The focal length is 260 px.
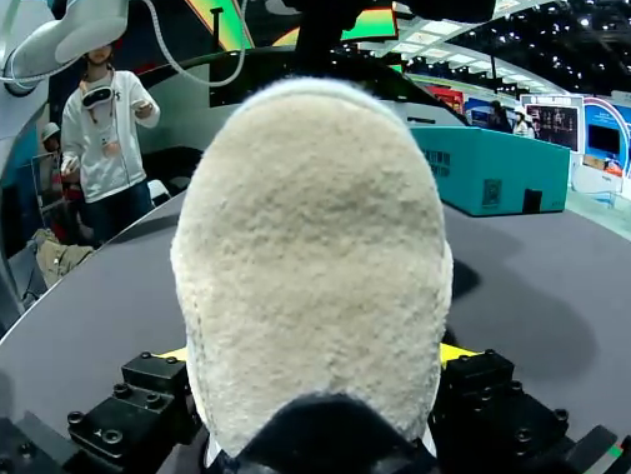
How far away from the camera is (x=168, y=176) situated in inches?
90.75

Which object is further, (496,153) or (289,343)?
(496,153)

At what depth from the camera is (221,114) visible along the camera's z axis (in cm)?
222.9

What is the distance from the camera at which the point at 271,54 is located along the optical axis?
6.906ft

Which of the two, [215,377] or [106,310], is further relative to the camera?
[106,310]

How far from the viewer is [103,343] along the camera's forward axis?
0.145 m

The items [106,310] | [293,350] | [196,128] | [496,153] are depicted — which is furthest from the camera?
[196,128]

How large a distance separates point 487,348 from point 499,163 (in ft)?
1.093

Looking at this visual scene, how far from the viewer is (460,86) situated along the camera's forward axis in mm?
5142

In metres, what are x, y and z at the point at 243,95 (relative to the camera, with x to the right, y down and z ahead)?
(-0.691, -1.353, 2.215)

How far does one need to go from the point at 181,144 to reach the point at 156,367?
8.773ft

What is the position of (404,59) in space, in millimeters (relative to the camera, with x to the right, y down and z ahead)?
(2121, -4321, 5119)

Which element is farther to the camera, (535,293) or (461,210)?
(461,210)

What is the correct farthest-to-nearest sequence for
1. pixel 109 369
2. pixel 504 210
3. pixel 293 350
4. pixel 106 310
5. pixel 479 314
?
pixel 504 210 → pixel 106 310 → pixel 479 314 → pixel 109 369 → pixel 293 350

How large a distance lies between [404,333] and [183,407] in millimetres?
72

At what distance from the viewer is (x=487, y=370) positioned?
6.3cm

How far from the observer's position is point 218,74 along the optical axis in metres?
2.120

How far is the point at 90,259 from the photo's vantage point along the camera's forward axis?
1.012 ft

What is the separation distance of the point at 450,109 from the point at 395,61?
3880 mm

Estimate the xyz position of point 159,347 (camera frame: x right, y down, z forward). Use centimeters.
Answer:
(-10.8, 7.5, 14.9)

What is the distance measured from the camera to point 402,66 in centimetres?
512.4

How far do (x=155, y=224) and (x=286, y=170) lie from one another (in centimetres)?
49.1

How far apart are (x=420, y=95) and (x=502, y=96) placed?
5038 millimetres
